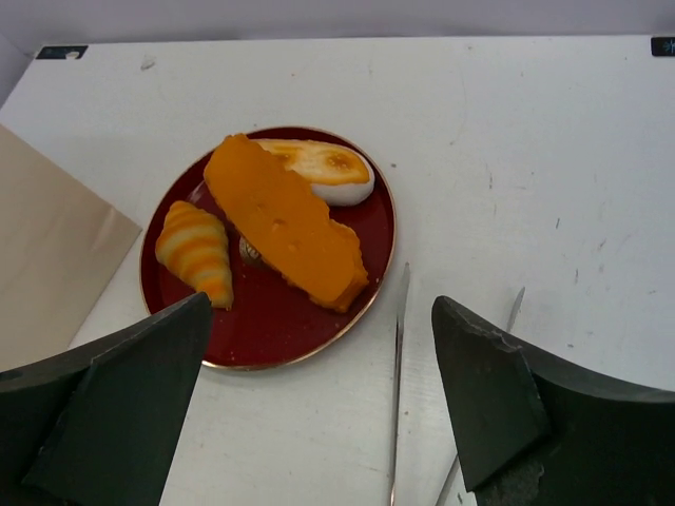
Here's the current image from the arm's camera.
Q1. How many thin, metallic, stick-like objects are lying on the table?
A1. Two objects

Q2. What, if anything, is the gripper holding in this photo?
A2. The gripper is not holding anything.

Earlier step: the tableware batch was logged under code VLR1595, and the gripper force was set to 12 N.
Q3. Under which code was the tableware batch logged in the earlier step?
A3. The tableware batch was logged under code VLR1595.

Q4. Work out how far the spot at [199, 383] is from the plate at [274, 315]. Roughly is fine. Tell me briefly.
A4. Roughly 11 centimeters.

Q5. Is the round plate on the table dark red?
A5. Yes, the round plate is dark red.

